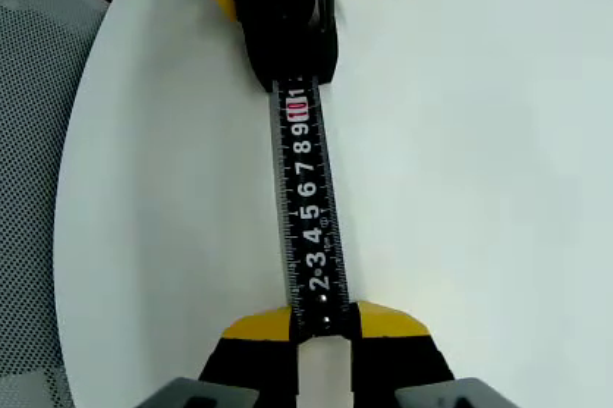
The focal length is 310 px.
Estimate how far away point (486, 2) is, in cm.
18.2
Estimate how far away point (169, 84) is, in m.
0.175
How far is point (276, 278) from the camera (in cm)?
13.2
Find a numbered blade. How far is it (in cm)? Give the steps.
Location: (313, 253)
Opposite edges: (280, 211), (335, 203)
Span in pixels = √((335 − 280)² + (211 − 203)²) = 56 px
Real span ≈ 2.4 cm
Depth = focal length × real span / span in pixels = 310 × 2.4 / 56 = 13.3 cm
